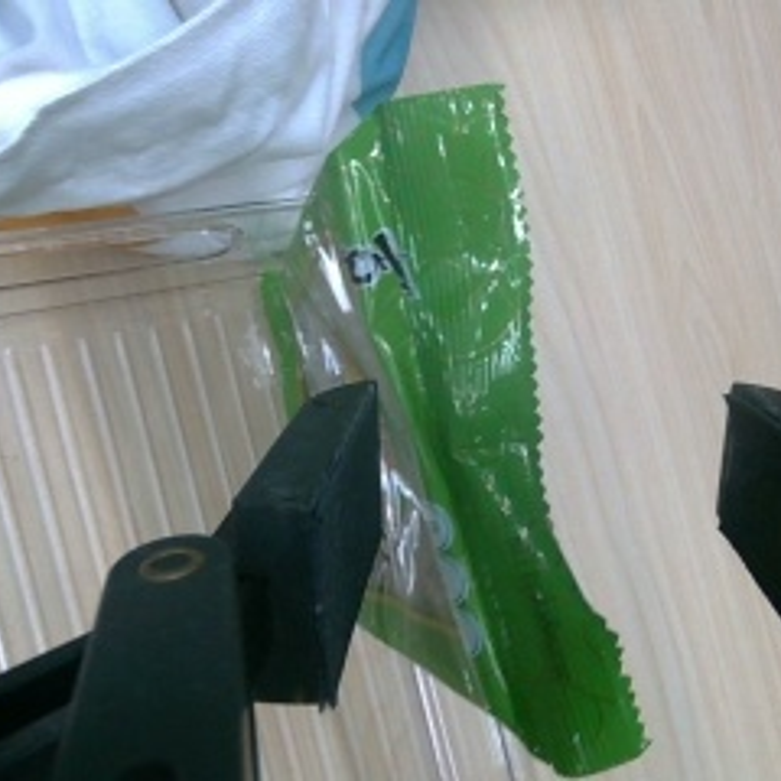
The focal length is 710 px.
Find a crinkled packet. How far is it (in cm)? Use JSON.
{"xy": [398, 294], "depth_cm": 12.2}
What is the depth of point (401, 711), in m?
0.254
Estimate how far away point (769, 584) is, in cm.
8.8
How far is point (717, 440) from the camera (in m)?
0.318
